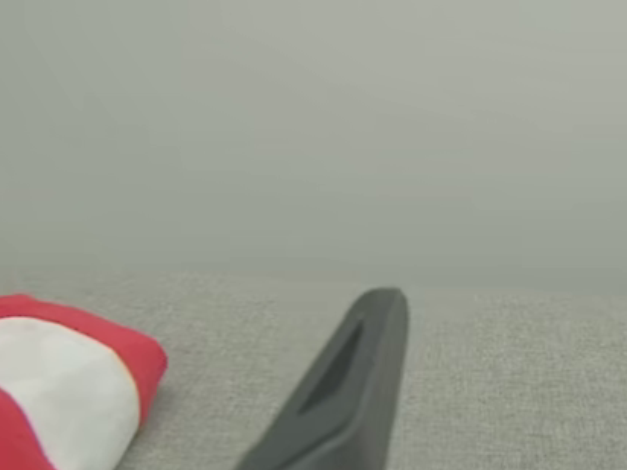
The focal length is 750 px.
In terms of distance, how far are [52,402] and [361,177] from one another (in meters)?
0.43

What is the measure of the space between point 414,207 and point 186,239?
7.92 inches

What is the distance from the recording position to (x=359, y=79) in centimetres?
61.0

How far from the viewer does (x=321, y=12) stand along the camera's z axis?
0.59m

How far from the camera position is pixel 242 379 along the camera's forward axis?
11.75 inches

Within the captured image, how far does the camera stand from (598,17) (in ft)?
1.77

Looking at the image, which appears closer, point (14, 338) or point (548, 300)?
point (14, 338)

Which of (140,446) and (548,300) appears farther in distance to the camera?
(548,300)

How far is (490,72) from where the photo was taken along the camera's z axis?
57.9 cm

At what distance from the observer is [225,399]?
0.29 m

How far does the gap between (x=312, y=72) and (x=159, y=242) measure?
213mm

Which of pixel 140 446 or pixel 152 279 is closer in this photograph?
pixel 140 446

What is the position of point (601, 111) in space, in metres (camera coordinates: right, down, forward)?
(0.225, -0.101, 0.568)

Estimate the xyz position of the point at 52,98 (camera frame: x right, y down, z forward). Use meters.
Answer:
(-0.195, -0.107, 0.684)

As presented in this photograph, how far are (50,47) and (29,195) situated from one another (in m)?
0.13

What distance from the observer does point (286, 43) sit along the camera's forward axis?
0.61m

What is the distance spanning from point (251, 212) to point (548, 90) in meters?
0.27

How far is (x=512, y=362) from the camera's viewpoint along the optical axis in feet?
0.96

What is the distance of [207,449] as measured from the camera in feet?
0.86

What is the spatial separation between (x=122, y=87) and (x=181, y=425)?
440 mm

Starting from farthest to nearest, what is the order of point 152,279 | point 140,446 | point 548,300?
1. point 152,279
2. point 548,300
3. point 140,446

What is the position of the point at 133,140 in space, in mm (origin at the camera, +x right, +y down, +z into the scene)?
(-137, -75, 683)

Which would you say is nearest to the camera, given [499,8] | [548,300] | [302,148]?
[548,300]
